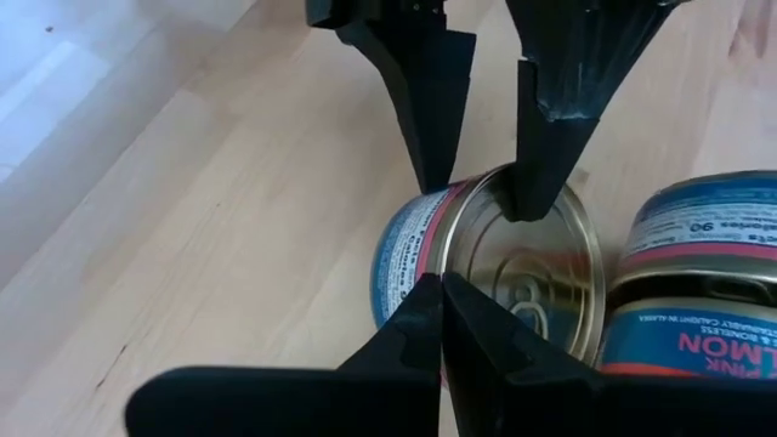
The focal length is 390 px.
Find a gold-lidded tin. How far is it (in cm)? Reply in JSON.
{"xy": [529, 262], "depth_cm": 13.4}
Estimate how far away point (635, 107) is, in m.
0.230
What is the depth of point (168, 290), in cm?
19.2
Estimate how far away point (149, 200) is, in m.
0.210
